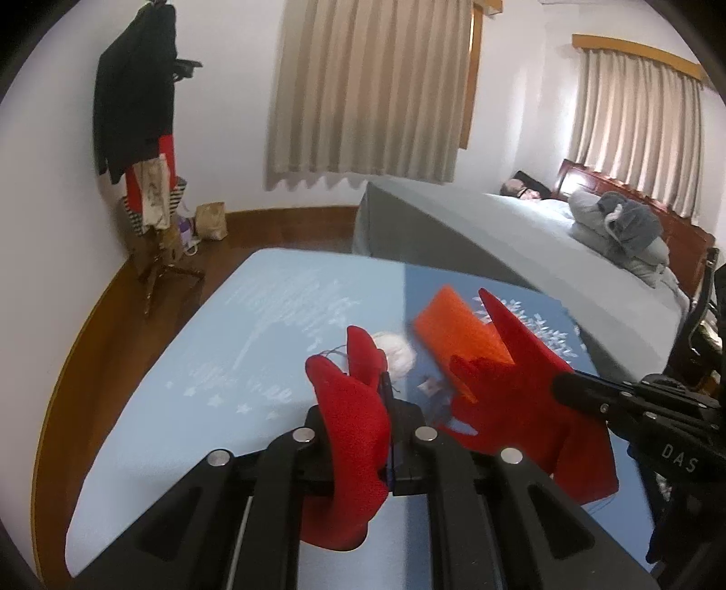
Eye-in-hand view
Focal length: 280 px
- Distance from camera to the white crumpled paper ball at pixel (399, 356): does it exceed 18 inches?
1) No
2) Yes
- 1
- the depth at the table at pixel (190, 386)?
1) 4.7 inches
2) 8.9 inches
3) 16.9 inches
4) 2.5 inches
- 2
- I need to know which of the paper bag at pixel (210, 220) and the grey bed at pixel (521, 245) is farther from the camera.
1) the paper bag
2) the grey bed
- 1
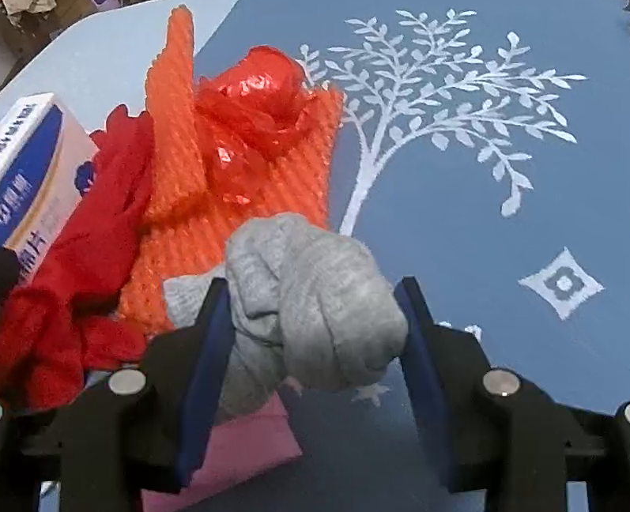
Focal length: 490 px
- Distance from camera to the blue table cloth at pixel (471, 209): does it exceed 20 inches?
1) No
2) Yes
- 1
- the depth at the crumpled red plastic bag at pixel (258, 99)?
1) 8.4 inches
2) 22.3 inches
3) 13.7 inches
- 1
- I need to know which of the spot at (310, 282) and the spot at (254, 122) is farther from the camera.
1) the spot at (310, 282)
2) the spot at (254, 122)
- 2
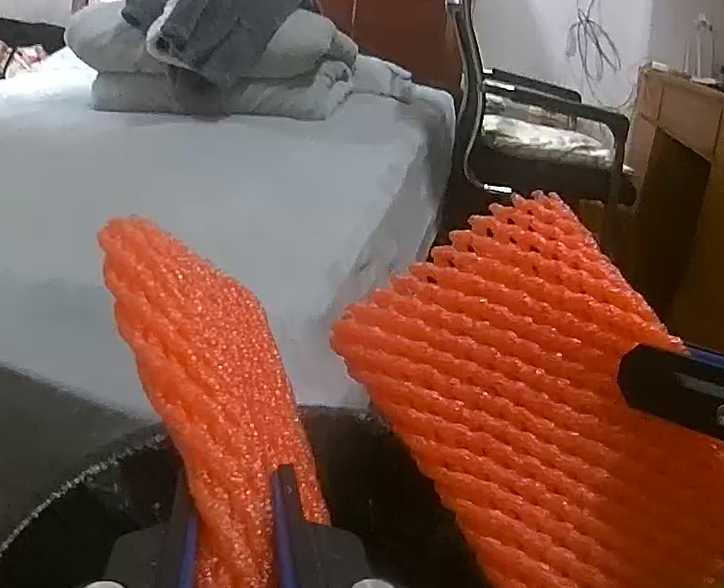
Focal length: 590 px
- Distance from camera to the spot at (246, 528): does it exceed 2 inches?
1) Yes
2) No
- 1
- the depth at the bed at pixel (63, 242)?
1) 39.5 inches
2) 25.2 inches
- 2
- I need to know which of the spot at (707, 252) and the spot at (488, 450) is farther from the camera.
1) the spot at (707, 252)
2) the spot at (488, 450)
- 1
